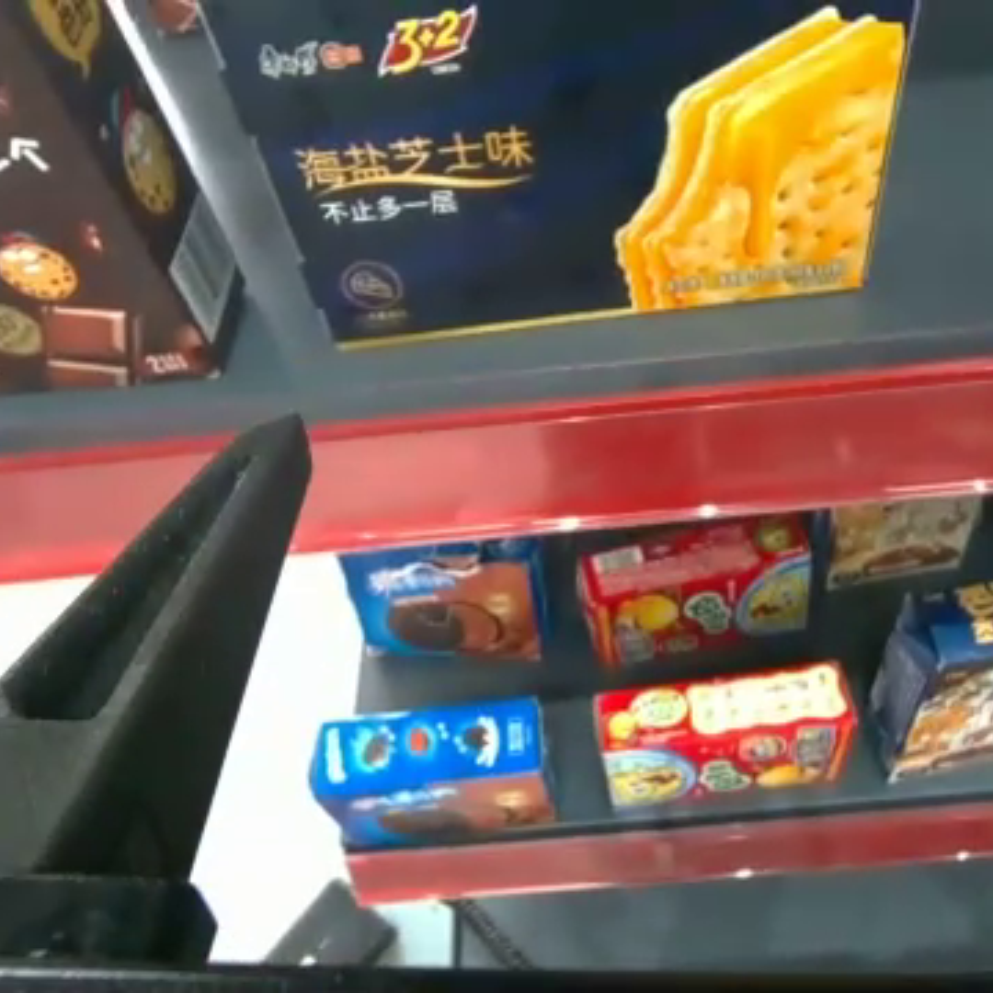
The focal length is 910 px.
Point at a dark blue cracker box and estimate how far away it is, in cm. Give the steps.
Pixel: (426, 773)
Endpoints: (313, 787), (544, 762)
Size in the image = √((544 - 313)² + (787 - 762)²) = 232 px
Actual size ≈ 13.1 cm
Distance = focal length · actual size / size in the image = 910 · 13.1 / 232 = 51.4 cm
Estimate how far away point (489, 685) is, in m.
0.620
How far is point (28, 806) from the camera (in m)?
0.069
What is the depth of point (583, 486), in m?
0.256
